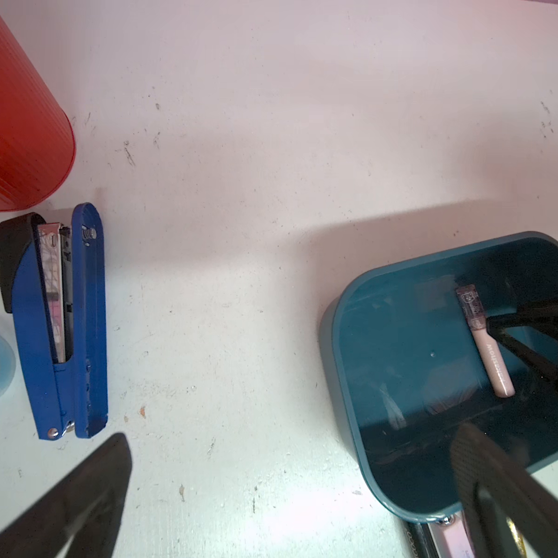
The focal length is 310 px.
To center the gripper on the slim pale pink lip-gloss tube seen at [466, 293], go left or right? Right.
Is the slim pale pink lip-gloss tube seen at [466, 293] still farther away than 14 cm along the line the tool tip is pointing? True or false? True
